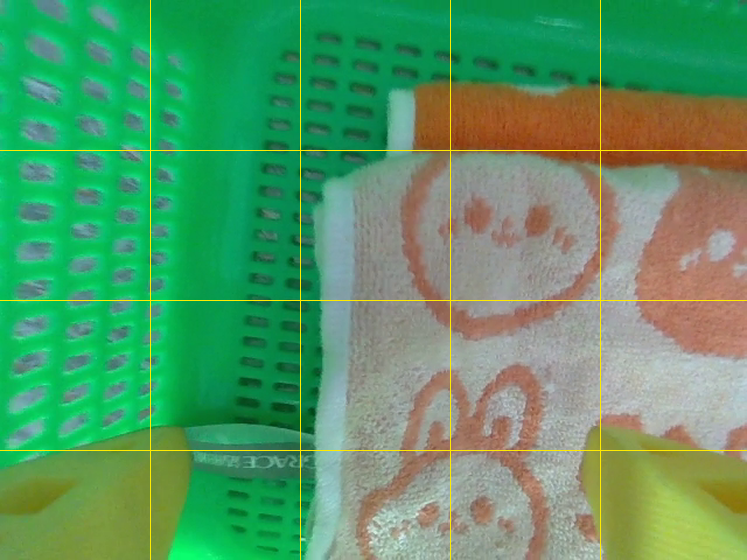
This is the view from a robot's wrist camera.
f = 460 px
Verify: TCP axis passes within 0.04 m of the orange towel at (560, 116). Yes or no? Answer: No.
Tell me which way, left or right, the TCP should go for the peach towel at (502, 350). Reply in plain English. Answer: Right!
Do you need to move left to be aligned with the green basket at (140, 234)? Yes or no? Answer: Yes.
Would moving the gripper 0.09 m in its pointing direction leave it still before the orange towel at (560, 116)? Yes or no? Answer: No.
